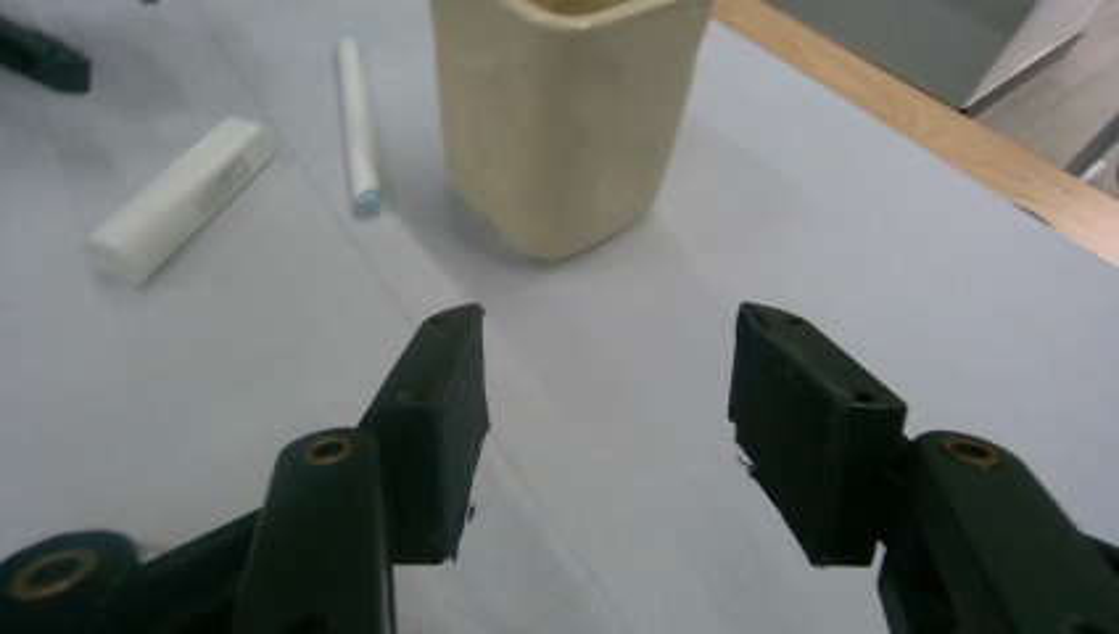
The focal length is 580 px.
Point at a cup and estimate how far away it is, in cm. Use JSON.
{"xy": [568, 112], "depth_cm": 18.3}
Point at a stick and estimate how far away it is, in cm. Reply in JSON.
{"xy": [357, 120], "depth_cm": 28.5}
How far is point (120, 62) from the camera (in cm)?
31.5
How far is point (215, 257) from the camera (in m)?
0.238
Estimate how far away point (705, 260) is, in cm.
25.9
